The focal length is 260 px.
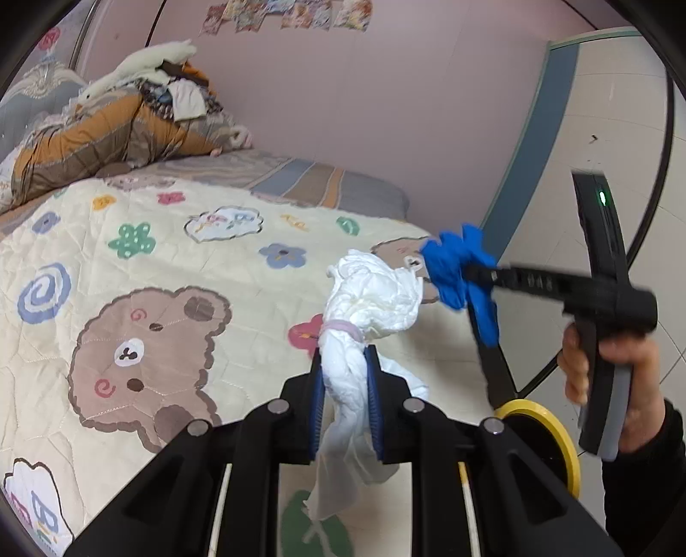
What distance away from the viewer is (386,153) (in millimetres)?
1474

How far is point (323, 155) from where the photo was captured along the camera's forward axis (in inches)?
59.95

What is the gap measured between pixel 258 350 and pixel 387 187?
1374 mm

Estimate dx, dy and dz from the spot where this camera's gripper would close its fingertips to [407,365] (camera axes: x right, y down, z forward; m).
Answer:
(0.081, 0.058, 0.183)

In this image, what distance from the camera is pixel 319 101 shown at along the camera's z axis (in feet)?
4.331

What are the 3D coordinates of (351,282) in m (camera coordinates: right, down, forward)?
(0.004, -0.004, 0.132)

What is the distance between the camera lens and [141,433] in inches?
5.57

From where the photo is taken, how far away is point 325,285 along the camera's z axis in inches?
15.65

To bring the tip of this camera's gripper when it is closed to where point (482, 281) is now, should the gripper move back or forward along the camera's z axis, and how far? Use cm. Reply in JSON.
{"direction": "forward", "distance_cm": 8.4}

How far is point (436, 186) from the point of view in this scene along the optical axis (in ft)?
5.070

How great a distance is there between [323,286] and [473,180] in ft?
5.154

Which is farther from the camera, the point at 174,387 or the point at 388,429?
the point at 174,387

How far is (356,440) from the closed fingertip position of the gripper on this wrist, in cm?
4.7

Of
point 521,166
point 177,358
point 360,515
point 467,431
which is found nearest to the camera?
point 467,431

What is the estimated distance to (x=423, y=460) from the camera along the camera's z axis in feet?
0.172

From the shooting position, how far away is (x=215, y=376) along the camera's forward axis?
22.7 centimetres

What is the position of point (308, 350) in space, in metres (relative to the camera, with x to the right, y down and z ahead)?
(-0.039, 0.067, 0.293)

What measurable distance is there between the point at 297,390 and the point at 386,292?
0.070 m

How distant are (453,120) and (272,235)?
1.482m

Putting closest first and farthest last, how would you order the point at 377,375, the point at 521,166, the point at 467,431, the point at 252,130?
the point at 467,431
the point at 377,375
the point at 521,166
the point at 252,130

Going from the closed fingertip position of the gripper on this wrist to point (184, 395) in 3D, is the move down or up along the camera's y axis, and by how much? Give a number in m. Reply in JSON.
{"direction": "down", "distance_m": 0.060}

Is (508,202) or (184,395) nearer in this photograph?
(184,395)

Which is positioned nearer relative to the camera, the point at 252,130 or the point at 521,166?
the point at 521,166

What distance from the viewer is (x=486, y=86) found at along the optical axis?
3.572ft

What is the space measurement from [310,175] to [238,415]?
122.5 centimetres

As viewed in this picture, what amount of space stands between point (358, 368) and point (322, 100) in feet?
5.643

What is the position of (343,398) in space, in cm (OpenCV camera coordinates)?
(0.0, 4.2, 9.6)
